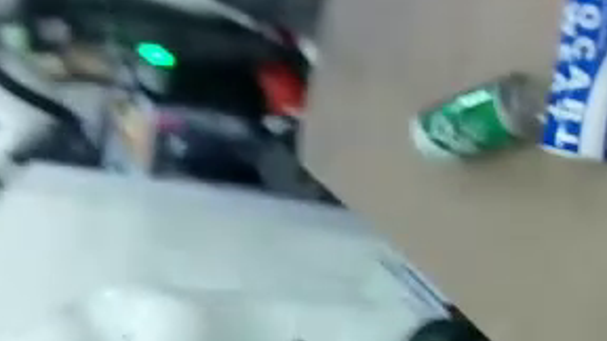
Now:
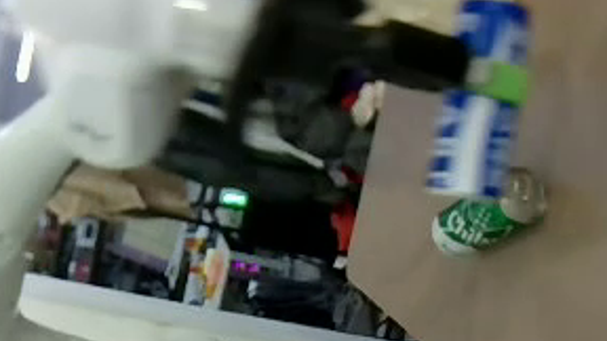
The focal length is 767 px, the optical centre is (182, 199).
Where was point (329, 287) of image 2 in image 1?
[257, 144]
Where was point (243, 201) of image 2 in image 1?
[170, 62]
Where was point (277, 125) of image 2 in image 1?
out of view
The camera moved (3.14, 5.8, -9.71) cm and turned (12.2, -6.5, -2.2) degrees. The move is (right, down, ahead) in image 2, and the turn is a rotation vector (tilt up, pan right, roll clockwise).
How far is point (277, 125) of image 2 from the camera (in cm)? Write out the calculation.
Same point in image 1: out of view, so can't triangulate
Estimated depth ≈ 175.4 cm
